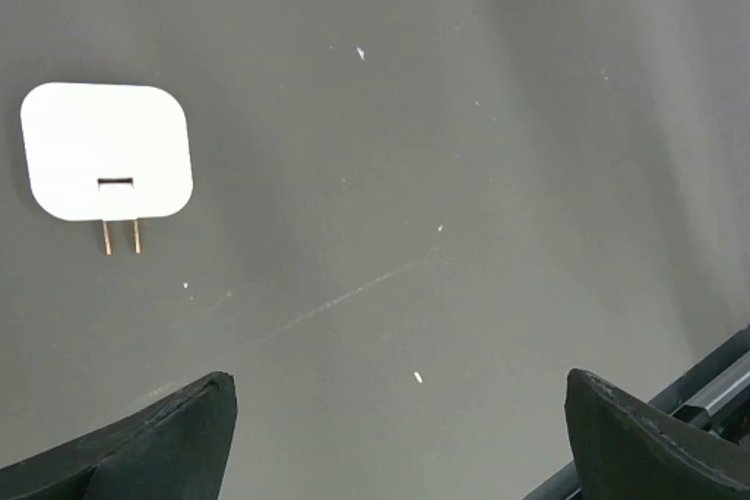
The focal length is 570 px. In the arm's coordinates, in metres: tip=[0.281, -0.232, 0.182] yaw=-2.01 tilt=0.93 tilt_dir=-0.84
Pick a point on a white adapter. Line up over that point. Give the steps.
White adapter: pixel (105, 146)
Going straight down, the gripper lands at: (255, 338)
Gap right in the image: about -0.068 m
Gap up in the image: about 0.088 m
Image right, in the arm's axes = (cos(yaw), sin(yaw)) = (cos(-2.01), sin(-2.01)) = (-0.425, -0.905)
Image up, in the arm's axes = (-sin(yaw), cos(yaw)) = (0.905, -0.425)
Move = gap right * image right + gap up * image up = -0.068 * (-0.425, -0.905) + 0.088 * (0.905, -0.425) = (0.109, 0.024) m
New position = tip + move = (0.281, -0.232) + (0.109, 0.024) = (0.390, -0.208) m
Length of the move = sqrt(0.109^2 + 0.024^2) = 0.112 m
Lined up to begin with (within 0.02 m)? 0.112 >= 0.02, so no
